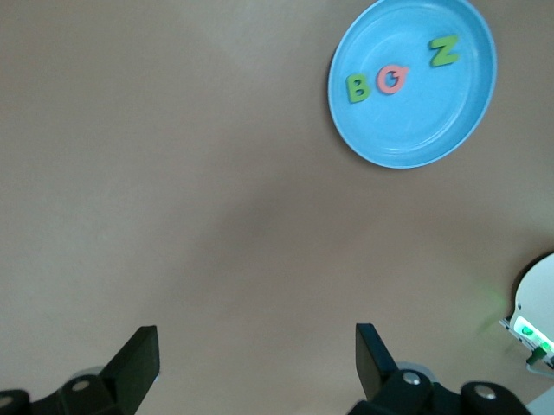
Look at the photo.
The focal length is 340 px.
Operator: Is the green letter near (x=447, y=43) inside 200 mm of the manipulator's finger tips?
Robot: No
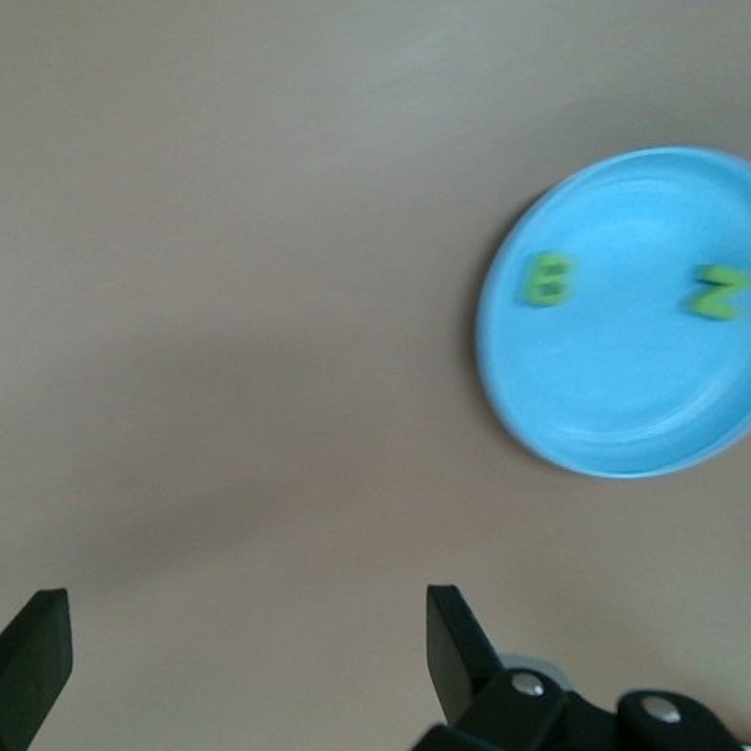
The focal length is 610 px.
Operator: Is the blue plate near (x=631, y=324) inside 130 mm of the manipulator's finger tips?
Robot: No
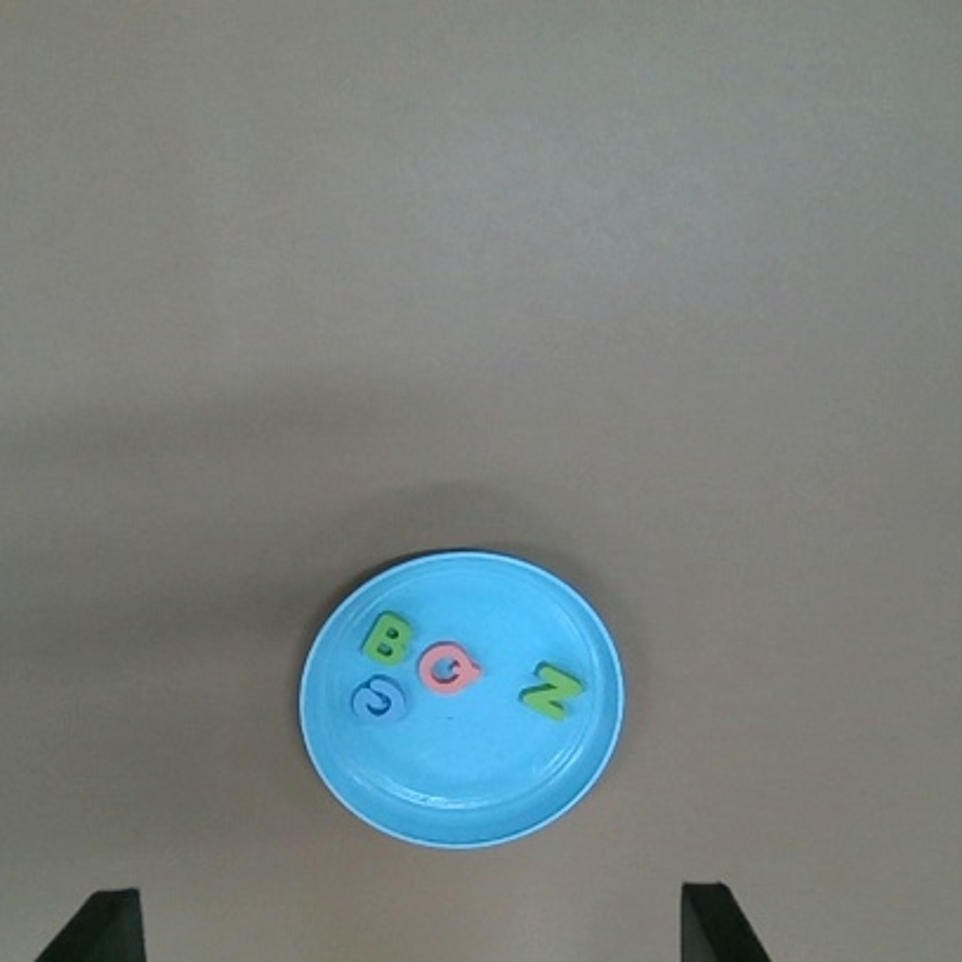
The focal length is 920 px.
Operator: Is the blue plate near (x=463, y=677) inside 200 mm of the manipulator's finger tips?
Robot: No
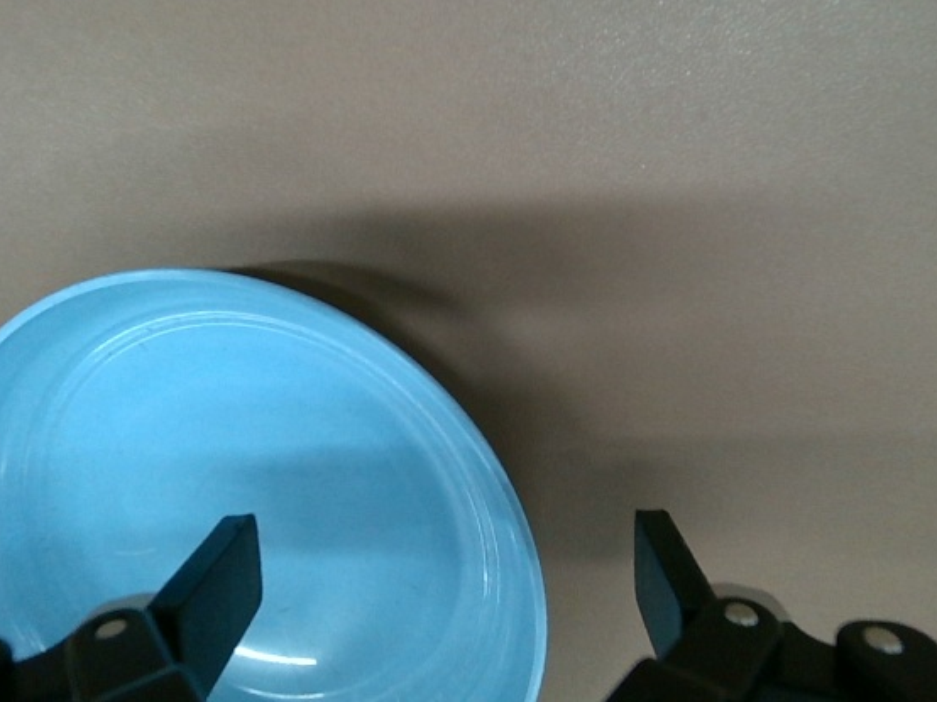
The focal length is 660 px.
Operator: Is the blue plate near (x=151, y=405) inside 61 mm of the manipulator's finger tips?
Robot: No
